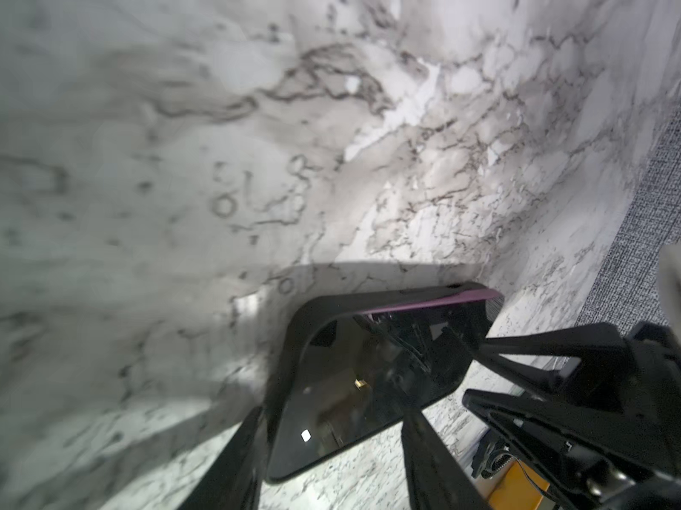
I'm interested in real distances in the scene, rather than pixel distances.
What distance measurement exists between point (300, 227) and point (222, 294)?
1.13 inches

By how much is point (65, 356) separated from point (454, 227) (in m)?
0.15

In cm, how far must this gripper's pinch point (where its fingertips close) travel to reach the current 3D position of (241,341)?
3.9

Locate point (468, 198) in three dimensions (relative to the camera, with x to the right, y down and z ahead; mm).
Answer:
(63, -26, 143)

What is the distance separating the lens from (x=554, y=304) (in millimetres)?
364

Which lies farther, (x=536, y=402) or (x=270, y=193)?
(x=536, y=402)

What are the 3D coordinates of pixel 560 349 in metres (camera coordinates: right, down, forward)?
(0.129, 0.052, 0.171)

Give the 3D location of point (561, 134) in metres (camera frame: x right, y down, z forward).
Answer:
(0.143, -0.073, 0.192)

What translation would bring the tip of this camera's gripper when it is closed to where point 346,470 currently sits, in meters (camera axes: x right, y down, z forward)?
(0.006, 0.061, 0.065)

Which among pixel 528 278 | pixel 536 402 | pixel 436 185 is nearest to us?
pixel 436 185

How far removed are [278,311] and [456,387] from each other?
14.5cm

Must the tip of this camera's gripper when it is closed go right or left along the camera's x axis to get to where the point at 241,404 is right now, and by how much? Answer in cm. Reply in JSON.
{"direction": "left", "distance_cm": 3.0}

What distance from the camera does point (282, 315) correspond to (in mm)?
93

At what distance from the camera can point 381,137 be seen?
0.10 meters

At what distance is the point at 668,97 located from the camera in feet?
1.21

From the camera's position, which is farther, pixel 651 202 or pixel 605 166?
pixel 651 202

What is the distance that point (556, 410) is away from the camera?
5.68 inches

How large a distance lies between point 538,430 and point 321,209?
0.18 meters

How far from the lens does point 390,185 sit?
10.5 cm

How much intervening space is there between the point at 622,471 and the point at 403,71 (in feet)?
0.60

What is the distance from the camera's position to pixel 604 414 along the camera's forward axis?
0.14m

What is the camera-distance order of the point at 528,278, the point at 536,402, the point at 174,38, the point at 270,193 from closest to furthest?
the point at 174,38 < the point at 270,193 < the point at 536,402 < the point at 528,278

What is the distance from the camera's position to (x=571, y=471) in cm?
15.6

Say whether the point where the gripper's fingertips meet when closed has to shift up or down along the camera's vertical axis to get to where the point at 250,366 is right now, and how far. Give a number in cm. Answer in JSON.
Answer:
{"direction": "up", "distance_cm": 1.9}

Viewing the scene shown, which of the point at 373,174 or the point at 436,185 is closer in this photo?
the point at 373,174

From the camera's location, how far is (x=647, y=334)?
6.64 inches

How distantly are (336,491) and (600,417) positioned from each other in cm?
13.8
